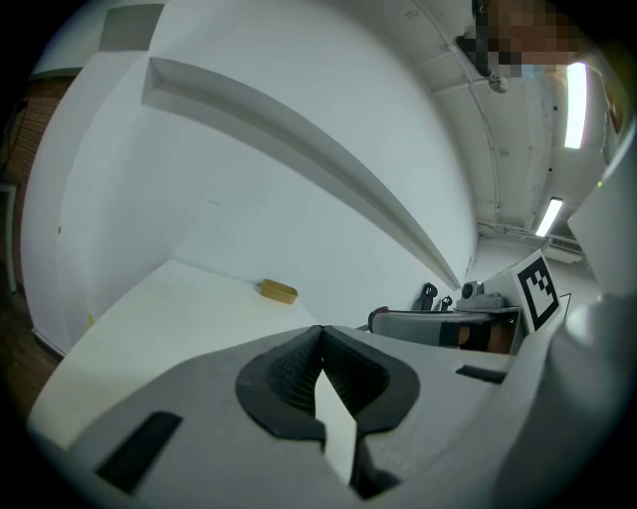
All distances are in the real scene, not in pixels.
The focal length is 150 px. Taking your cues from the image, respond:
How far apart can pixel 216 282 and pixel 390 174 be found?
1.041 m

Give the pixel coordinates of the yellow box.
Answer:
(279, 291)

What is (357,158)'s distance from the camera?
2.113ft

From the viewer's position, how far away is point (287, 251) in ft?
2.399

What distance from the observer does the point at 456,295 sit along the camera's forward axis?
3.093m

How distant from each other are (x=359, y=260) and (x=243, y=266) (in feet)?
2.336

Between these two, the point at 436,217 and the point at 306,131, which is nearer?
the point at 306,131

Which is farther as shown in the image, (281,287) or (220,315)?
(281,287)

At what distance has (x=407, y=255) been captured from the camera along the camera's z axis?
51.50 inches

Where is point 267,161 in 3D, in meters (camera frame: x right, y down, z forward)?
(-0.235, -0.415, 0.599)

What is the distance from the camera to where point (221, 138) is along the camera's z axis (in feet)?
1.572

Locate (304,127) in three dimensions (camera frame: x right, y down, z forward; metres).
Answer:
(-0.066, -0.552, 0.545)

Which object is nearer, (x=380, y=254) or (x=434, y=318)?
(x=434, y=318)

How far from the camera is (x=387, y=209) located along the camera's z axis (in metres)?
1.025

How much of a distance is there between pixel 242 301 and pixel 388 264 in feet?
3.581

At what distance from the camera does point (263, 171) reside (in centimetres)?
60.1

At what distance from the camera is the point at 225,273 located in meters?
0.604

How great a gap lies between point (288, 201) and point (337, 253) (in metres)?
0.411
